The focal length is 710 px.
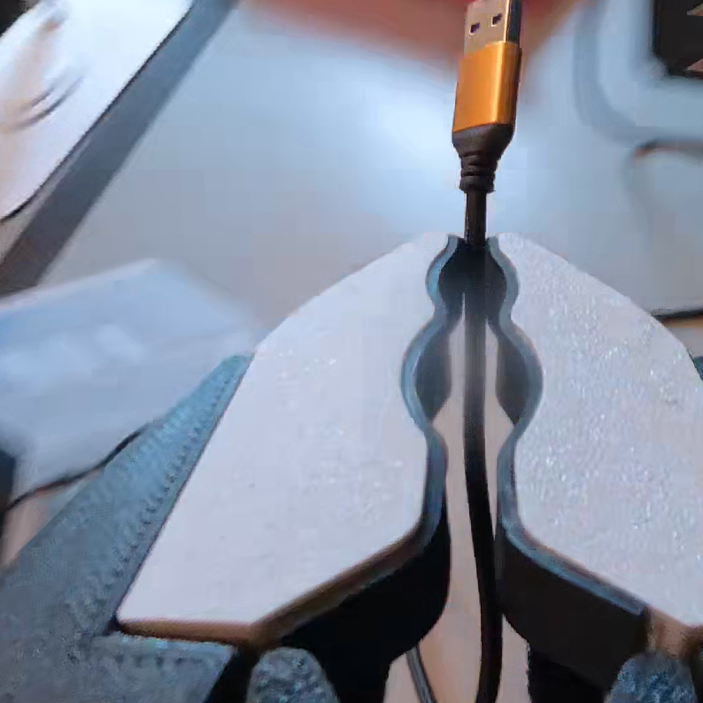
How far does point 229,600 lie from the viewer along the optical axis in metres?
0.07

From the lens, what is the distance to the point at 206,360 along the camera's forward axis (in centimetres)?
35.6

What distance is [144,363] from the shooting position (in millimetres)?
357

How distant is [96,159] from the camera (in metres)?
0.53

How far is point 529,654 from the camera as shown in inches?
11.08

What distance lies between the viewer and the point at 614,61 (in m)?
0.39

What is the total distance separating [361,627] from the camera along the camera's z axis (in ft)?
0.24
